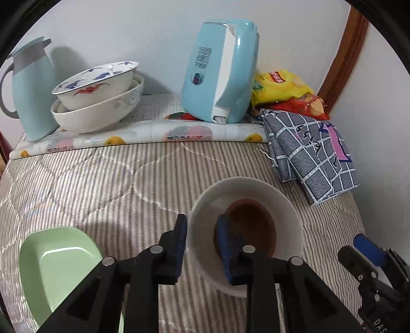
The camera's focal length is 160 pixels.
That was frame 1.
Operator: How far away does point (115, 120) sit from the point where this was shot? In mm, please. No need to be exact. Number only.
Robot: 231
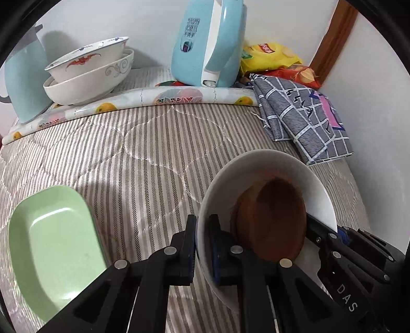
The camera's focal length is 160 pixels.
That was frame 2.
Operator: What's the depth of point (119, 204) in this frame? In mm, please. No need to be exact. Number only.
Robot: 156
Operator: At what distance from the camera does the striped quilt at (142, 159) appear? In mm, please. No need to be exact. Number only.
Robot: 192
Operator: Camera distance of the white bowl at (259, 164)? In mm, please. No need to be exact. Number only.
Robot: 120
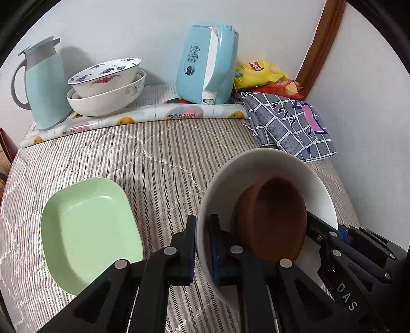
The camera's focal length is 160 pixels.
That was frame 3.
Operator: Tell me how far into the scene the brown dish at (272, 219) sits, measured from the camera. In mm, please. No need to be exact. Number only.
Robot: 117
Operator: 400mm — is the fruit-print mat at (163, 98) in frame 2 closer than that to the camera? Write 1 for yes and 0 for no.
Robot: 1
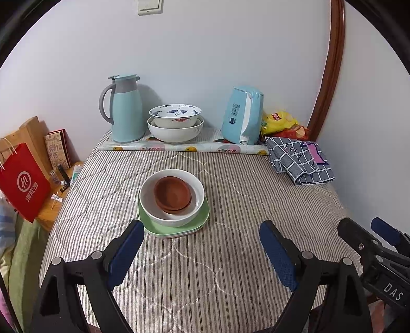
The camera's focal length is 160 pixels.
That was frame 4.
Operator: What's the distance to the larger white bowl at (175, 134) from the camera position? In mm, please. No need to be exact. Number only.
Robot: 471
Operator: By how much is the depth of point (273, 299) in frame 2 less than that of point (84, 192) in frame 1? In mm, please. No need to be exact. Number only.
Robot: 128
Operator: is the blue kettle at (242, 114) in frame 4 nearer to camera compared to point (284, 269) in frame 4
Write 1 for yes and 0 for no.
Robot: 0
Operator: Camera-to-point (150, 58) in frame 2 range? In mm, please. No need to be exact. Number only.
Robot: 327
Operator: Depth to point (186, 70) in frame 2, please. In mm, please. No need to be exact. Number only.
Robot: 265
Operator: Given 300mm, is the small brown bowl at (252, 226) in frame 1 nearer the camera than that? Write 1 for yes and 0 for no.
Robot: 1
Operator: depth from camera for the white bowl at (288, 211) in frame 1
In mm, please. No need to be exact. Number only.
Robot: 155
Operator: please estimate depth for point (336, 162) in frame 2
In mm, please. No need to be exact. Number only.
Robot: 286
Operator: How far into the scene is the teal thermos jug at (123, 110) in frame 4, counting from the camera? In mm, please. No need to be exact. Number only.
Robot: 454
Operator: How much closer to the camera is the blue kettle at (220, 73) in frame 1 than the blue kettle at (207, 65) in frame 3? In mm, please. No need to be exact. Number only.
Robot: 63
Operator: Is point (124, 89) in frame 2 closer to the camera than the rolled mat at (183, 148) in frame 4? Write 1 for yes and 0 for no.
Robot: 1
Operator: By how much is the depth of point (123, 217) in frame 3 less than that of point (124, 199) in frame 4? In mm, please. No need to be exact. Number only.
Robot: 167
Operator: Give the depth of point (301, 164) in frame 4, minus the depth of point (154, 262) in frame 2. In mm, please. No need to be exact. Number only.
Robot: 423
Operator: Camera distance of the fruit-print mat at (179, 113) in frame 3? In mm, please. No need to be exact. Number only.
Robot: 314
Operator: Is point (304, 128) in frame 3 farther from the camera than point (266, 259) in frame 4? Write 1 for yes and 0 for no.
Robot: 1
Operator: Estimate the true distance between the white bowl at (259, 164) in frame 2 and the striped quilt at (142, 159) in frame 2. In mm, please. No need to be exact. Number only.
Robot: 142
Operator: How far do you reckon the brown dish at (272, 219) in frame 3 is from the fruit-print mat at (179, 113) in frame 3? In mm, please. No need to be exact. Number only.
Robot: 271
